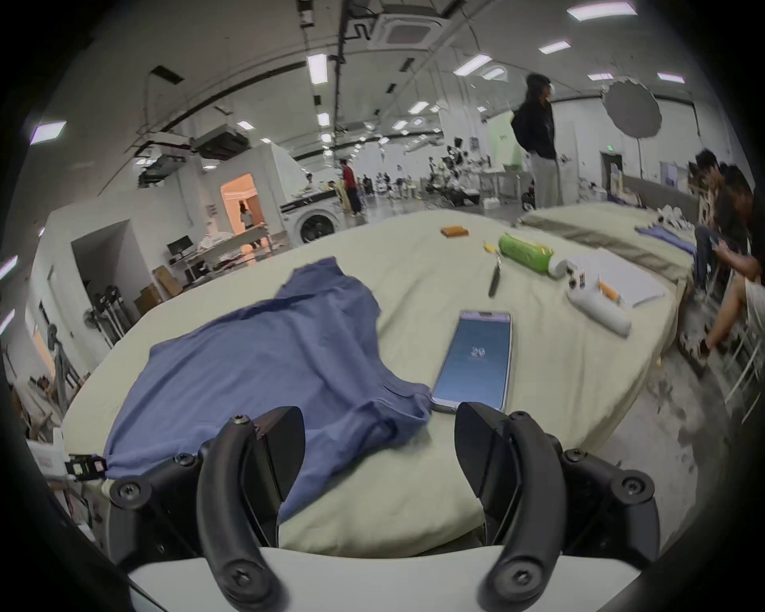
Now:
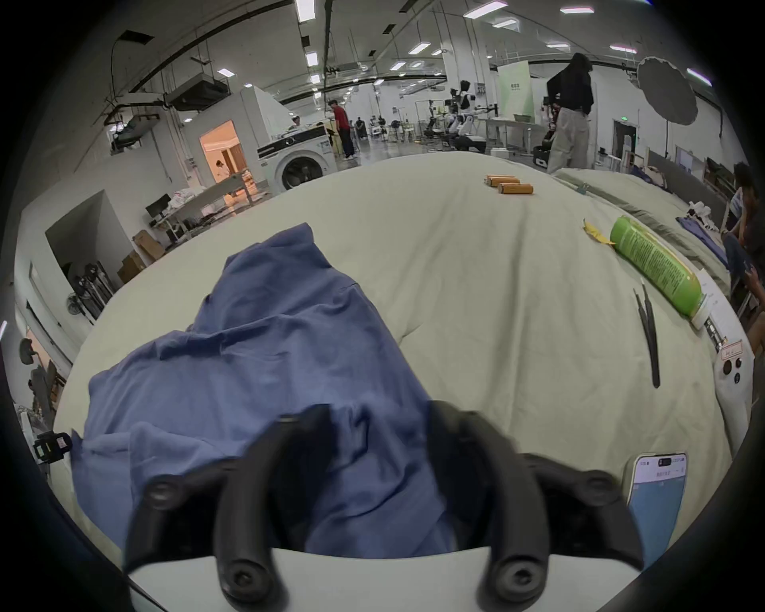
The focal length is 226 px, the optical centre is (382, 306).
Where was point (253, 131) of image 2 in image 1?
[269, 185]
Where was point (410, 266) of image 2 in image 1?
[381, 274]
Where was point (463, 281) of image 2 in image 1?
[402, 276]
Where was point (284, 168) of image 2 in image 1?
[302, 224]
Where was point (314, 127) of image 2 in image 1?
[328, 189]
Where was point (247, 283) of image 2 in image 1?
[306, 279]
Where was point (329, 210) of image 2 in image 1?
[343, 254]
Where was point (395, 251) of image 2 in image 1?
[376, 270]
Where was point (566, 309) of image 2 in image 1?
[446, 279]
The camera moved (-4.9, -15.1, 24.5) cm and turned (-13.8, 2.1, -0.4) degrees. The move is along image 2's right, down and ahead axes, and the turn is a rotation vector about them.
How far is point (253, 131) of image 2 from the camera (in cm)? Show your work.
Match in image 1: (269, 185)
Lens distortion: too large to triangulate
Estimated depth ≈ 423.3 cm
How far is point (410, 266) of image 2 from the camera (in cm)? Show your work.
Match in image 1: (381, 274)
Lens distortion: small
Without the rotation = (381, 274) rotated by (13.8, -2.1, 0.4) degrees = (373, 215)
Shift in y = 215 - 266 = -51 px
Pixels from centre = 215 - 306 = -91 px
Depth = (focal length × move down - pixels from centre × move ahead) / shift = (226 × (-15.1) - (-91) × 24.5) / (-51) = (-3412.6 - (-2229.5)) / (-51) = -1183.1 / (-51) = 23.2 cm
